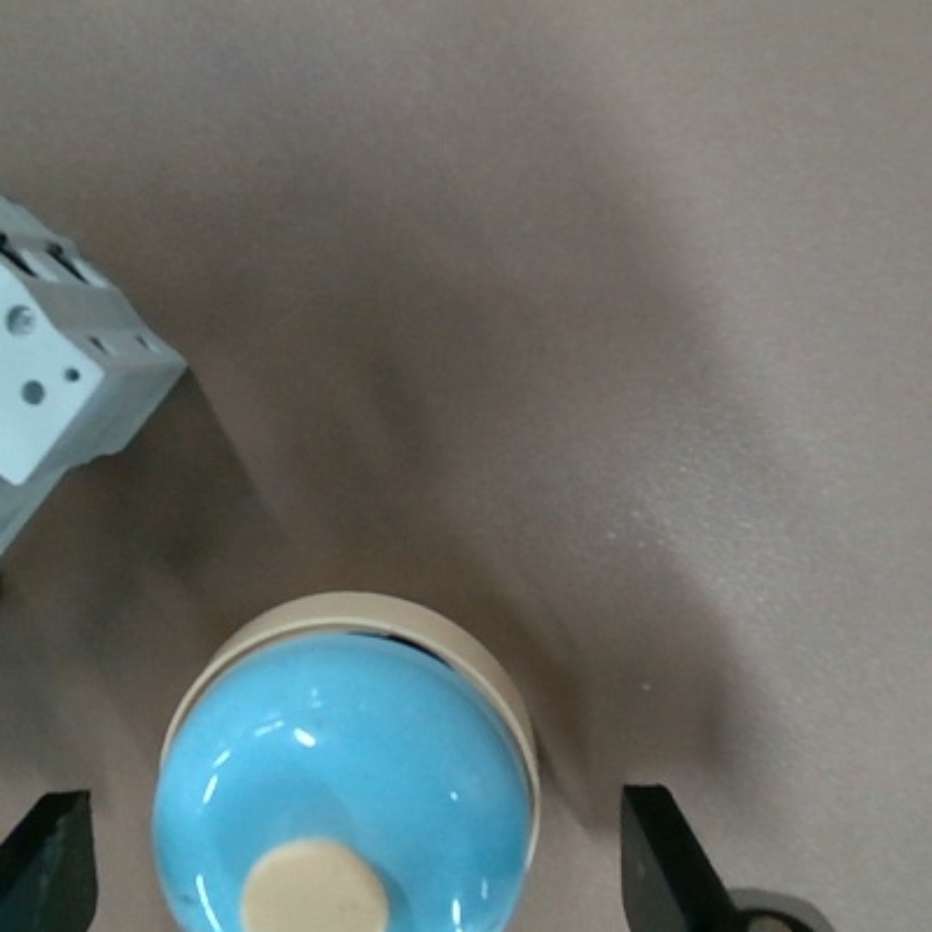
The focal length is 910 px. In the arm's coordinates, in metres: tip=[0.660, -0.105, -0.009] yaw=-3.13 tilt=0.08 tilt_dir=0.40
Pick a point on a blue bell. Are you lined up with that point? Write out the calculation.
Blue bell: at (344, 825)
Spot straight below the gripper: (357, 804)
Gap right in the picture ≈ 0.004 m
Gap up in the picture ≈ 0.020 m (measured parallel to the ground, though from here the point appears below the landing spot)
Picture right, in the arm's axes = (cos(yaw), sin(yaw)) = (cos(-3.13), sin(-3.13)) = (-1.000, -0.012)
Picture up, in the arm's axes = (-sin(yaw), cos(yaw)) = (0.012, -1.000)
Move = gap right × picture right + gap up × picture up = 0.004 × (-1.000, -0.012) + 0.020 × (0.012, -1.000) = (-0.004, -0.020) m
Goal = tip + move = (0.660, -0.105) + (-0.004, -0.020) = (0.656, -0.125) m
Distance to move = √((-0.004)² + (-0.020)²) = 0.02040 m
Lined up (within 0.02 m)? 0.02040 ≥ 0.02, so no
